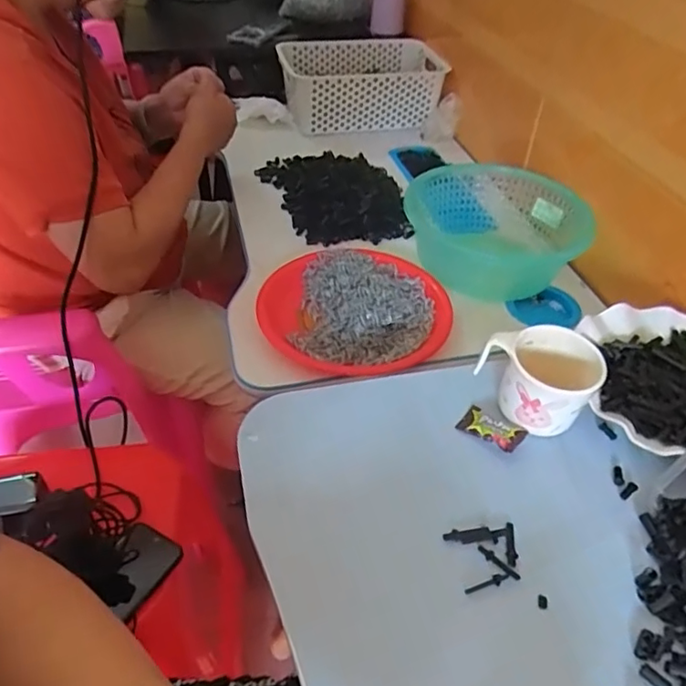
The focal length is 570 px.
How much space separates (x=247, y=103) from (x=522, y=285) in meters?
0.771

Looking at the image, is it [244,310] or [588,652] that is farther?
[244,310]

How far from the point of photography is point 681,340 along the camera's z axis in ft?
1.897

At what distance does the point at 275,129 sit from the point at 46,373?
621 millimetres

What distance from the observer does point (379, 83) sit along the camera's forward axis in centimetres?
105.1

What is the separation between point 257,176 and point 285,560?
0.730m

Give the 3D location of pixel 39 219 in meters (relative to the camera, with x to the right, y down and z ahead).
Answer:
(-0.382, -0.156, 0.716)

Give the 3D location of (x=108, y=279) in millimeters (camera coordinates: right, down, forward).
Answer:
(-310, -84, 750)

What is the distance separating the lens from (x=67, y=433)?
0.969m

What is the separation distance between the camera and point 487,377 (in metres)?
0.526

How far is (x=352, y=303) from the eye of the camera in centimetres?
69.4

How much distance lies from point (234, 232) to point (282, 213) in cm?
26.8

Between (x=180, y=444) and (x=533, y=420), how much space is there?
28.45 inches

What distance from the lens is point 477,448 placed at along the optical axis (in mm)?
487

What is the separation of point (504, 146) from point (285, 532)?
840 millimetres

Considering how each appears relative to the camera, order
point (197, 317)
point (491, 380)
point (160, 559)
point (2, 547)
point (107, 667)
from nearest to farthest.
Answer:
point (107, 667), point (2, 547), point (491, 380), point (160, 559), point (197, 317)

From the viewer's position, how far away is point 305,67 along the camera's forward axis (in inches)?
47.21

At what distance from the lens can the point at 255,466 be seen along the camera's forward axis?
18.56 inches

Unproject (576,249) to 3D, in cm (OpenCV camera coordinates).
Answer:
(27.6, -11.1, 67.3)

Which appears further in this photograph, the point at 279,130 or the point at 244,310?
the point at 279,130

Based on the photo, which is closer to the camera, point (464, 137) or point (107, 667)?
point (107, 667)

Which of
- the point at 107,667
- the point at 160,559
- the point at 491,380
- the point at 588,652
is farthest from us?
the point at 160,559

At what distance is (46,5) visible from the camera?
96.1 cm
